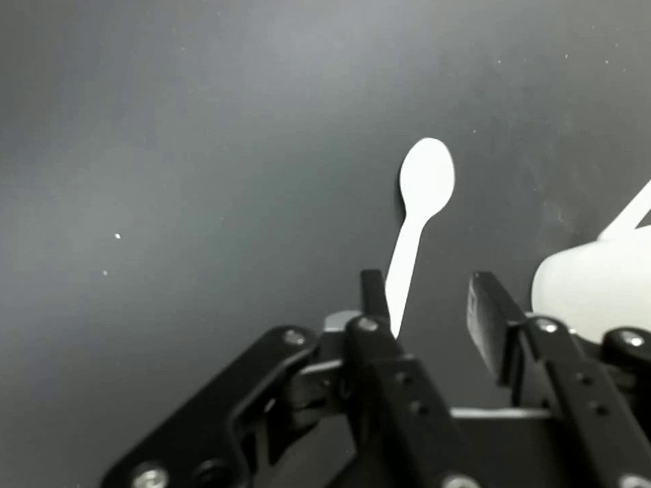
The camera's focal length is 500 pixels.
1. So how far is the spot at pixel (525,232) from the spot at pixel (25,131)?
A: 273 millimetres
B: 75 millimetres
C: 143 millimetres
A: 273 millimetres
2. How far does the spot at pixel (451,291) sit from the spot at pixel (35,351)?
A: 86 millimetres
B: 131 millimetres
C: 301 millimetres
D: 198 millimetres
D: 198 millimetres
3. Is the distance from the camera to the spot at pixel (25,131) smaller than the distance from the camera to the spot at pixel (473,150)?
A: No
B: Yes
B: Yes
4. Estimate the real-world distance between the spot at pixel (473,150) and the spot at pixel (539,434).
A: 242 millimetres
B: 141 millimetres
A: 242 millimetres
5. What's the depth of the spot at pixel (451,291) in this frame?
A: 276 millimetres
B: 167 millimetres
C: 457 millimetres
A: 276 millimetres
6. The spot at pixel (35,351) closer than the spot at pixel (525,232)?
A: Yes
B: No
A: Yes
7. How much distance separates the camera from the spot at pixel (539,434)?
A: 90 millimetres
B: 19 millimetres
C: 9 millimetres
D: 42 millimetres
A: 90 millimetres
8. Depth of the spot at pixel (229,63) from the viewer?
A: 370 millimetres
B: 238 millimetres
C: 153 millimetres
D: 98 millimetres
B: 238 millimetres
